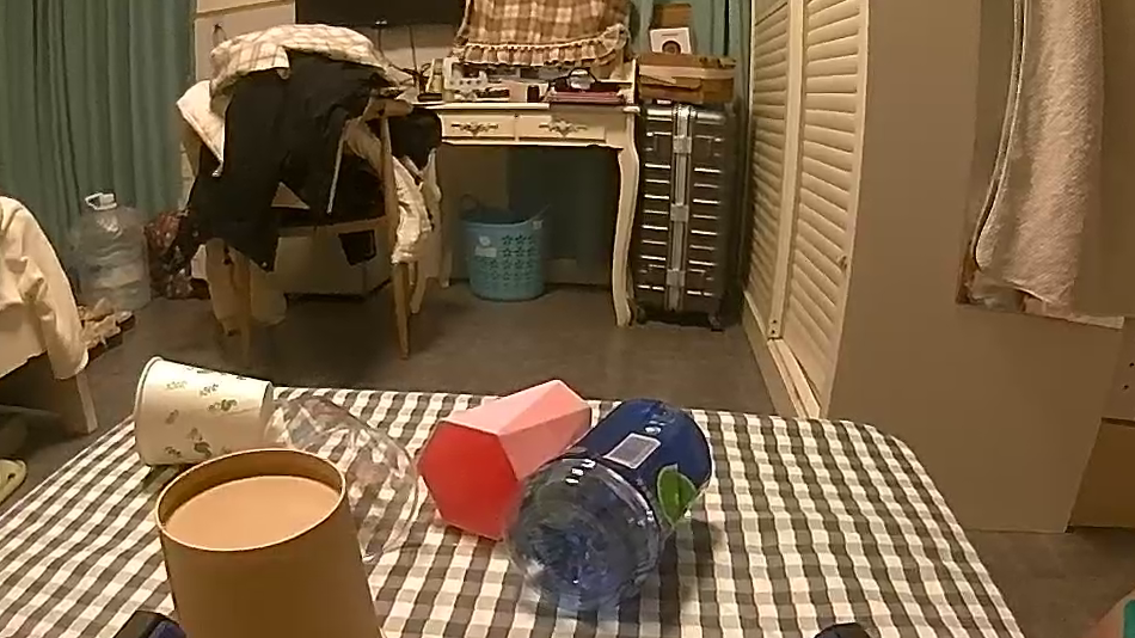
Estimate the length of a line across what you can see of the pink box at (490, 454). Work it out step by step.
Physical size ≈ 9.7 cm
Edges: (442, 517), (548, 381)
Size in pixels = √((548 - 442)² + (517 - 381)²) = 172 px
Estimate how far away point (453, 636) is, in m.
0.303
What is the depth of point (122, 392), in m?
1.816
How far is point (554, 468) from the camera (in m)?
0.315
